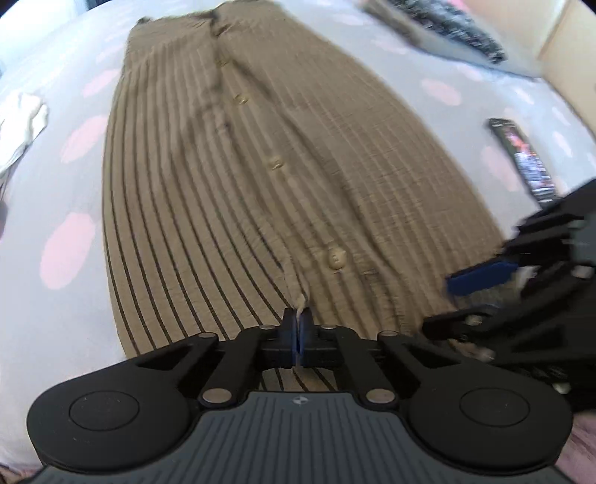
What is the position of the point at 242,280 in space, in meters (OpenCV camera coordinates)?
(-0.039, 0.021, 0.179)

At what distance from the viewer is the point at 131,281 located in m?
0.176

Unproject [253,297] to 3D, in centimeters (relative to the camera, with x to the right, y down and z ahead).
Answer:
(-3.1, 3.2, 17.4)

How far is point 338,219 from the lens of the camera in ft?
0.688

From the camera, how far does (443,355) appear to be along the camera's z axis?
7.8 centimetres

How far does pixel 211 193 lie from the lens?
210 millimetres

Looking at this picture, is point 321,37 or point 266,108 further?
point 321,37

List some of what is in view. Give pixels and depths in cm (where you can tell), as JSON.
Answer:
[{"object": "striped garment", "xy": [260, 178], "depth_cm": 21.8}, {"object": "bed", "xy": [56, 305]}]

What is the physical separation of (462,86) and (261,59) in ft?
1.088

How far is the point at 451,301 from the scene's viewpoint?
0.629 feet

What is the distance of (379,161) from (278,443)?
0.779ft

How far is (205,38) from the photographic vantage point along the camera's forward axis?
1.063 feet

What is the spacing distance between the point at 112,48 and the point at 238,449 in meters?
0.675

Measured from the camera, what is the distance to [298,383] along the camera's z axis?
15.8 centimetres

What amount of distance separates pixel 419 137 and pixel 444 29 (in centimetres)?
34.5

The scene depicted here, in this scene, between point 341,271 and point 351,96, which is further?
point 351,96

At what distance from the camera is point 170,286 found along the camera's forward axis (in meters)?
0.174

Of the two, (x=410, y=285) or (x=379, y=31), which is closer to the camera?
(x=410, y=285)
